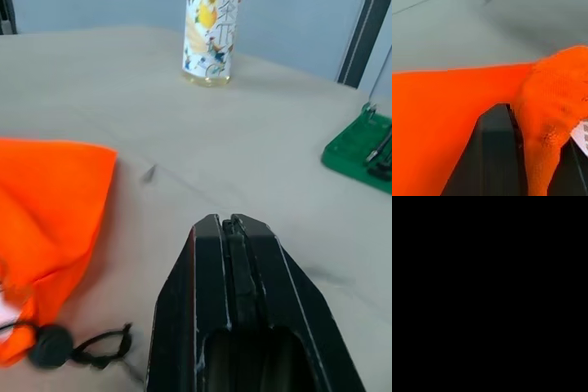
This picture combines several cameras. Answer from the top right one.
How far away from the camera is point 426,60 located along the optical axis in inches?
8.16

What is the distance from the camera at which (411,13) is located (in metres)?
0.237

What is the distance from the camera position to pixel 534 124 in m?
0.078

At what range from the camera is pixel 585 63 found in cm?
11.4

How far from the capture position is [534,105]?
86 millimetres

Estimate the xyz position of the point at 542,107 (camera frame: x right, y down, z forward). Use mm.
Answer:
(11, 2, 85)

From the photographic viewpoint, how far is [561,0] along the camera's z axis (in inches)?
10.21

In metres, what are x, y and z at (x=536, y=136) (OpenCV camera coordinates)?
(0.009, 0.007, 0.074)

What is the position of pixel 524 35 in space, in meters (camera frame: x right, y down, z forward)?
(0.020, -0.037, 0.230)

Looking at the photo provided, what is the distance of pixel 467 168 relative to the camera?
0.069 meters

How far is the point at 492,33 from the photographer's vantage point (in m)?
0.229

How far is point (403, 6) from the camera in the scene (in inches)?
9.51
